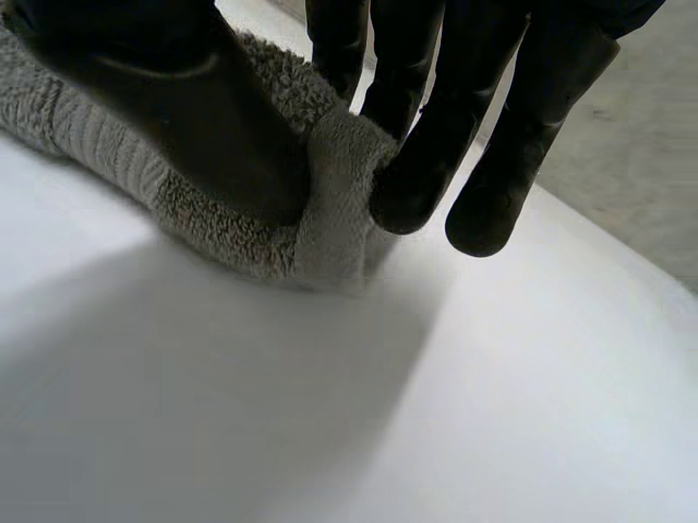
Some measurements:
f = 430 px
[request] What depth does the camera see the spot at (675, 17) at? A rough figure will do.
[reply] 46 centimeters
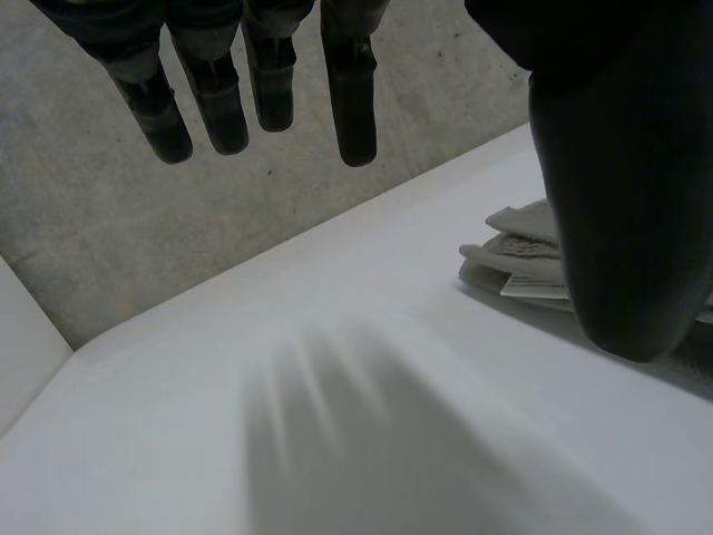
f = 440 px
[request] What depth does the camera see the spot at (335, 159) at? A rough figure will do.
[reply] 65 centimeters
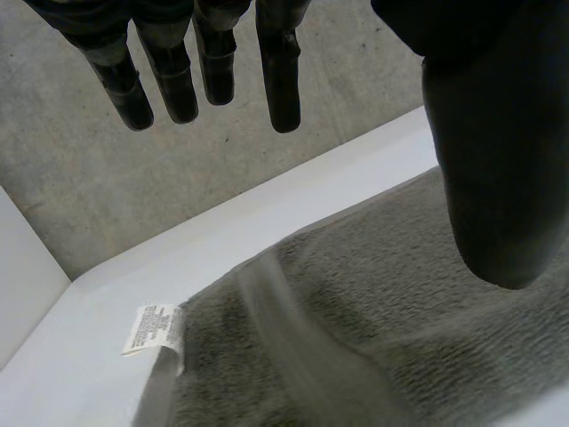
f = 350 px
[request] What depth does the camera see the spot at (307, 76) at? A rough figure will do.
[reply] 64 centimeters
